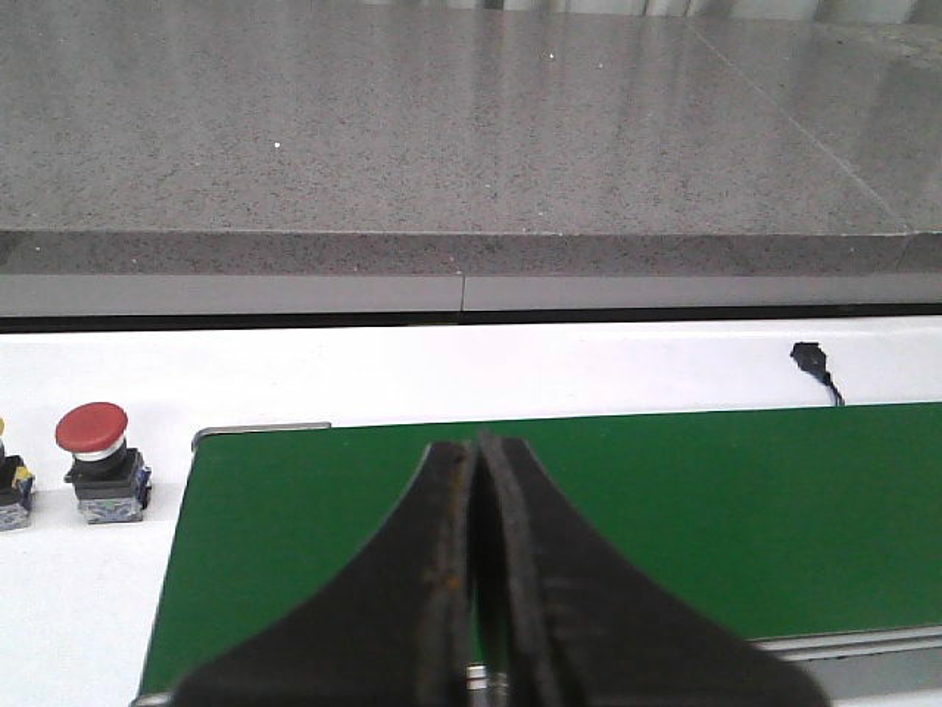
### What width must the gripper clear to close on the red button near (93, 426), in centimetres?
Approximately 3.8 centimetres

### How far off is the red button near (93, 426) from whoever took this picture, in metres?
Approximately 0.421 metres

